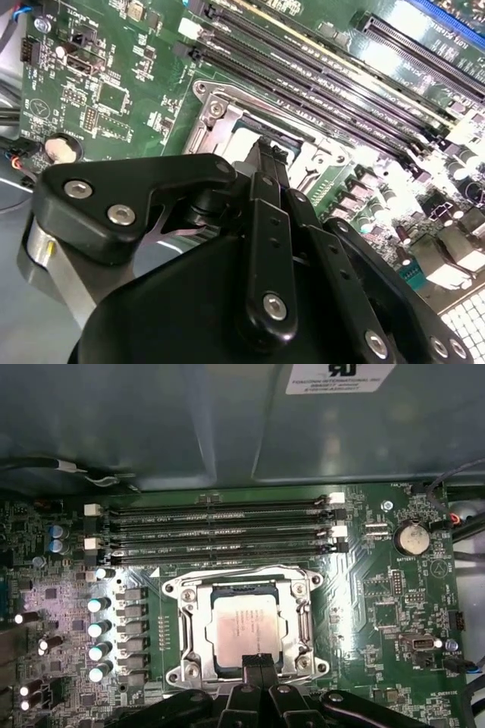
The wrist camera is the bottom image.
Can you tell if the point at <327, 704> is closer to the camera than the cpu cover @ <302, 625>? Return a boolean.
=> true
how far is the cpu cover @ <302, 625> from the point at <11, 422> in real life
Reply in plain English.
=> Going straight from the point at <11, 422> to the cpu cover @ <302, 625> covers 17.4 cm.
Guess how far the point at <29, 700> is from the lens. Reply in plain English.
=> Looking through the camera, the point at <29, 700> is about 17.3 cm away.
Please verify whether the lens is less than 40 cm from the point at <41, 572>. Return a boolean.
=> true
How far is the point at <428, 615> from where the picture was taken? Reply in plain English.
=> The z-distance from the camera to the point at <428, 615> is 19.7 cm.
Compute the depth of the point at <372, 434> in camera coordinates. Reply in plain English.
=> The depth of the point at <372, 434> is 13.1 cm.
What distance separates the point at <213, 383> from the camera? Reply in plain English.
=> The distance between the lens and the point at <213, 383> is 9.1 cm.
